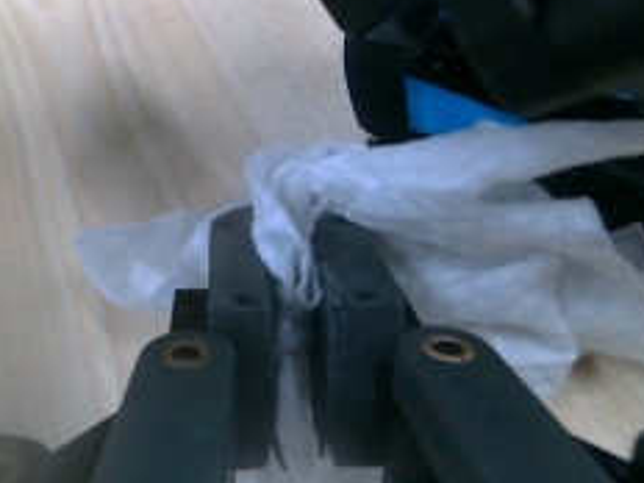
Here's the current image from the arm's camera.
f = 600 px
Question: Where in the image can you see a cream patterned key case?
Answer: No cream patterned key case visible

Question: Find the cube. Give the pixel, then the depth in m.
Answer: No cube in view

